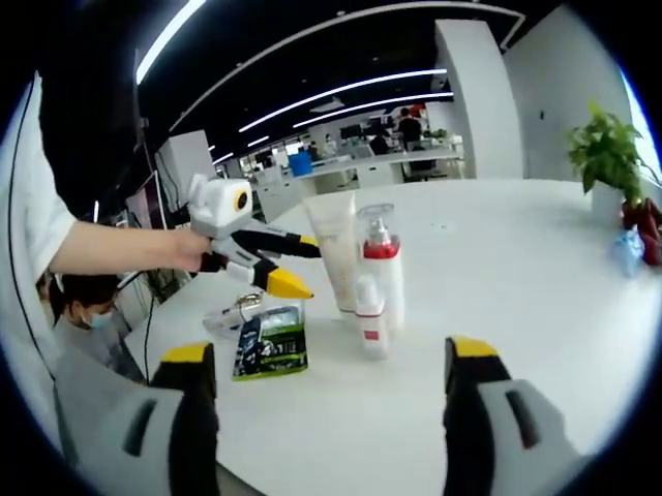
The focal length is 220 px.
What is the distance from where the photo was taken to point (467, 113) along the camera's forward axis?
1.696m

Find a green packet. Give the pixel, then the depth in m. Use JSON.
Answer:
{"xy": [269, 341], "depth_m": 0.296}

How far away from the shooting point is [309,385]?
0.219m

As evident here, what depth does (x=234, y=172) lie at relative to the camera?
5086 millimetres

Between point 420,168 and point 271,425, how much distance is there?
11.348ft

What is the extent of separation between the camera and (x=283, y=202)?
9.607ft

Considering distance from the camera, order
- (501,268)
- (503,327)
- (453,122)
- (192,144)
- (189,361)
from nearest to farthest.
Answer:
(189,361) → (503,327) → (501,268) → (192,144) → (453,122)

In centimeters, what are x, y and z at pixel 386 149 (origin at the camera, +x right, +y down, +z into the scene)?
(110.0, -188.8, 379.3)

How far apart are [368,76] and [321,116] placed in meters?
1.922

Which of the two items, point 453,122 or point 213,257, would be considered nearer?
point 213,257

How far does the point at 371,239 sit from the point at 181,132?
17.877 ft

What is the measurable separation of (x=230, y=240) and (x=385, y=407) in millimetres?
260

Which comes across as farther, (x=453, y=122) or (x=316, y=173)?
(x=453, y=122)

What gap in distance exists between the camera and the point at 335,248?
24.2 cm

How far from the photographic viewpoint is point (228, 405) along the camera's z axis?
0.200 meters

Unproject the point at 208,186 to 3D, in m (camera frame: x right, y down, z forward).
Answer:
(-0.143, -0.072, 0.221)

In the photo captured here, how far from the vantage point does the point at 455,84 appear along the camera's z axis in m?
1.668

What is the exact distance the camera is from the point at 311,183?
9.768 feet
